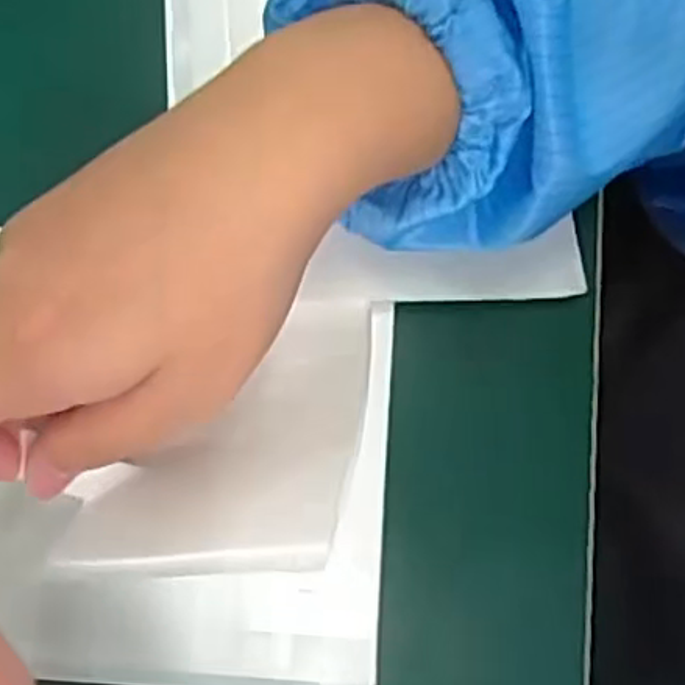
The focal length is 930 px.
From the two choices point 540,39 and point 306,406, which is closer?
point 540,39

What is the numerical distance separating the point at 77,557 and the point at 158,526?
0.084 feet

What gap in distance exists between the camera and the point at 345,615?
1.100ft

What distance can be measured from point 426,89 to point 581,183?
0.057m

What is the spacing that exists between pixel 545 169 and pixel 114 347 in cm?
13.6

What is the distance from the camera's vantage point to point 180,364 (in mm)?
251

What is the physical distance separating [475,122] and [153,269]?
0.105 m

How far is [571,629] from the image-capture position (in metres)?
0.361

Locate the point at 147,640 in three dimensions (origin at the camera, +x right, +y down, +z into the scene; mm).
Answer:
(-69, 104, 326)

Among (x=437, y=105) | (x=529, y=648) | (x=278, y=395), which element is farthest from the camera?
(x=529, y=648)

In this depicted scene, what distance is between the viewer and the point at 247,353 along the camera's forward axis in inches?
10.09

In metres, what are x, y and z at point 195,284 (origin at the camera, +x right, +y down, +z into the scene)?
(-0.039, -0.015, 0.245)

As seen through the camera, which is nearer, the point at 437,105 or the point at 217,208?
the point at 217,208

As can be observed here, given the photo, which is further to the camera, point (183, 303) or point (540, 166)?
point (540, 166)

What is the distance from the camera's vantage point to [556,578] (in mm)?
368

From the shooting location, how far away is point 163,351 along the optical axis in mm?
249

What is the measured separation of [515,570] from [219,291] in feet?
0.613

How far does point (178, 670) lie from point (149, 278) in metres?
0.152

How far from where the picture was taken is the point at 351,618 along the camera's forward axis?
33.5cm

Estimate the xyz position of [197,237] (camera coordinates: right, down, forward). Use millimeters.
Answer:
(-38, -28, 242)

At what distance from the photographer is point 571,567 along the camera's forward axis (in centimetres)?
36.9

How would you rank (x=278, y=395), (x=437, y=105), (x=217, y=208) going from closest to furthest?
(x=217, y=208), (x=437, y=105), (x=278, y=395)

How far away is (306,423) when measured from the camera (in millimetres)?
326
